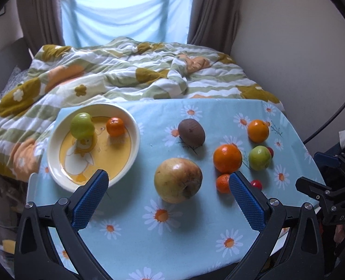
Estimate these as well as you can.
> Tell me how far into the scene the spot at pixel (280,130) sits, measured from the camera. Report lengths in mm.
356 mm.
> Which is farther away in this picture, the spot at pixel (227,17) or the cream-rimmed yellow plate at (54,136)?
The spot at pixel (227,17).
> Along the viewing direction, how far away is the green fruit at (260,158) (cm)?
24.2 cm.
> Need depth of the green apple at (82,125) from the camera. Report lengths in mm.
232 mm.
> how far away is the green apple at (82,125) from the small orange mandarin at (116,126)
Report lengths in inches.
2.6 in.
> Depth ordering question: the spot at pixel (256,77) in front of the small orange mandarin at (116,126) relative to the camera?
No.
